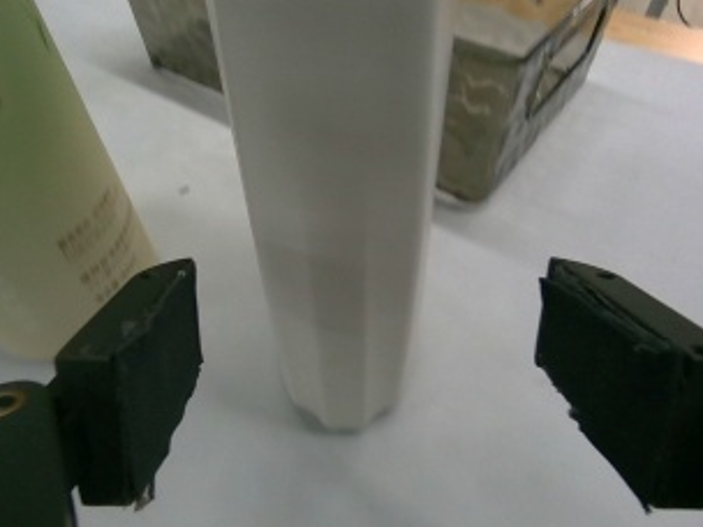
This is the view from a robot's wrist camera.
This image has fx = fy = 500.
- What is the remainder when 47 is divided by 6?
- The remainder is 5.
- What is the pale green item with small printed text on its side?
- A bottle
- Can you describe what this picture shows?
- A tall white faceted object stands on a pale surface between two black gripper jaws, with a greenish bottle to the left and a patterned box behind.
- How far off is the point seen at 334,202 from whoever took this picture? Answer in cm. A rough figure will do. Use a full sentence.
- The z-distance from the camera to the point seen at 334,202 is 11 centimetres.
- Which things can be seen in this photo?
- White faceted object, green bottle, box, black gripper jaws
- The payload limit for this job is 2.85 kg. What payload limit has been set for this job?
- The payload limit is 2.85 kg.
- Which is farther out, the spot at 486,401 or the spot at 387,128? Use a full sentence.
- Between the spot at 486,401 and the spot at 387,128, the greater distance from the camera belongs to the spot at 486,401.
